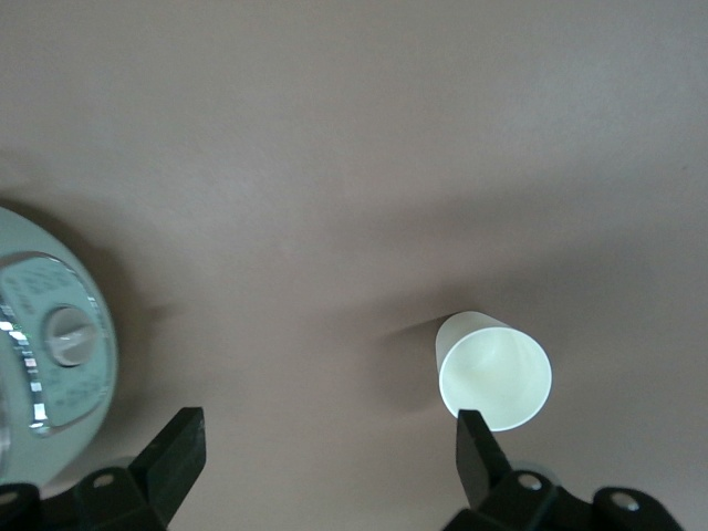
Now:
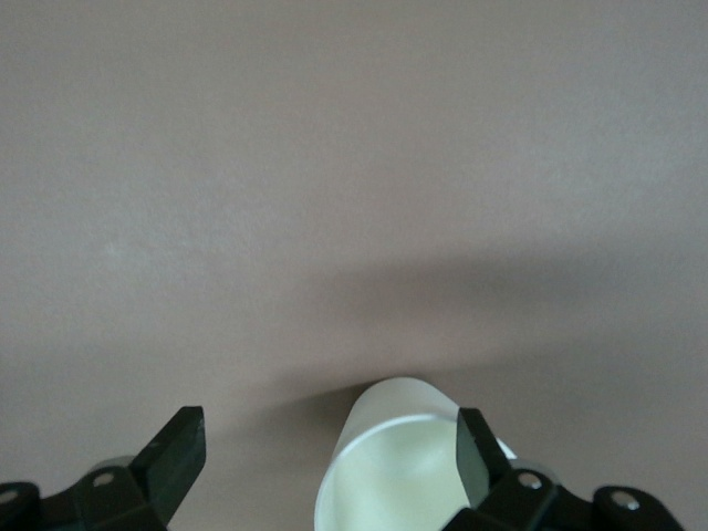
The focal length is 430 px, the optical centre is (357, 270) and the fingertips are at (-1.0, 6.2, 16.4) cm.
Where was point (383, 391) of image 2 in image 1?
[454, 320]
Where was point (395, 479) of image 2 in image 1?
[471, 370]
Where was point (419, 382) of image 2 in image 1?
[476, 312]
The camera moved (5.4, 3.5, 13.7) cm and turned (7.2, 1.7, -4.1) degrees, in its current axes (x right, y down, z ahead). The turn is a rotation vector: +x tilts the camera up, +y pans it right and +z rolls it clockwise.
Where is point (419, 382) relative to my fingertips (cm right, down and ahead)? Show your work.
Same point in image 1: (476, 312)
Lens distortion: small
With the camera's turn undone = (476, 312) rotated by (-7.2, -1.7, 4.1) degrees = (459, 375)
Shift in x = 459 - 419 = 40 px
Pixels from centre = 459 - 357 = 102 px
Depth = (focal length * move right - pixels from centre * move ahead) / shift = (430 * 5.4 - 102 * 13.7) / 40 = (2322 - 1397.4) / 40 = 924.6 / 40 = 23.1 cm
Right of the camera = (x - centre x) * depth / focal length = (419 - 357) * 23.1 / 430 = 3.3 cm
Down from the camera = (y - centre y) * depth / focal length = (382 - 270) * 23.1 / 430 = 6.0 cm
Offset = (right, down, depth) - fingertips = (3.3, 6.0, 23.1) - (-1.0, 6.2, 16.4) = (4.3, -0.2, 6.7) cm
Is that point where the fingertips would close? no
